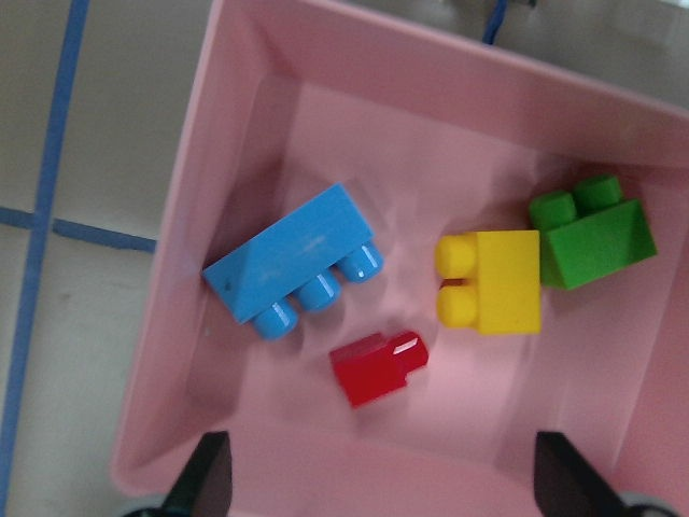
What's the distance from my viewpoint to the point at (466, 341)? (in centimetres) Answer in JSON.
=> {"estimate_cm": 33.7}
Estimate the true distance between the point at (200, 274) and the point at (340, 88). (in centimetres) Answer in JSON.
=> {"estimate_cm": 14.0}
Find the distance between the point at (73, 322) and the camera. (in centimetres) Answer in JSON.
=> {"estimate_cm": 31.4}
